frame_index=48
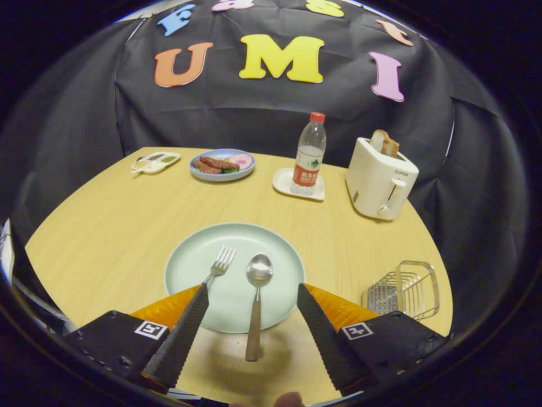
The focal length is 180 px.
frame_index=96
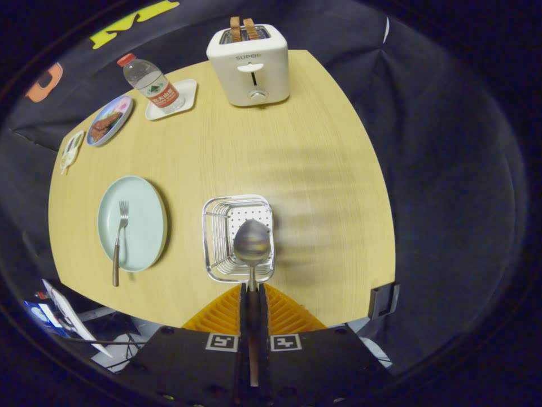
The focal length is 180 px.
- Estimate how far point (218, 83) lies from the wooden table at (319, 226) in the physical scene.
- 43.4cm
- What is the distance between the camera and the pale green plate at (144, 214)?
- 29.1cm
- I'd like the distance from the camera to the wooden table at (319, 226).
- 28.7cm
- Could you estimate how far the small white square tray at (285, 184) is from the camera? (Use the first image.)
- 49.8cm
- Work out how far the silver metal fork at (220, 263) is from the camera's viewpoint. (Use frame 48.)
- 25.8cm
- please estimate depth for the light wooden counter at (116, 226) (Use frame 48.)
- 29.6cm
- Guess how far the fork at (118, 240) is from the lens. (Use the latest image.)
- 27.1cm
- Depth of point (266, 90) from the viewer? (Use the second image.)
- 26.4cm
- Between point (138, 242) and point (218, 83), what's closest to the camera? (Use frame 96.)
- Point (138, 242)
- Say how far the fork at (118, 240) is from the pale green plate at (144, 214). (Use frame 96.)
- 9.5cm
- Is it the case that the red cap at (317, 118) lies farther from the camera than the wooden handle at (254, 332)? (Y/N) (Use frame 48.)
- Y
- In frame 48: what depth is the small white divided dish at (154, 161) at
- 51.9cm
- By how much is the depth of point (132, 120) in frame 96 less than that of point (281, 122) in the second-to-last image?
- 34.1cm
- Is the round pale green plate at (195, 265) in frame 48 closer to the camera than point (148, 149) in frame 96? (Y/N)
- Y
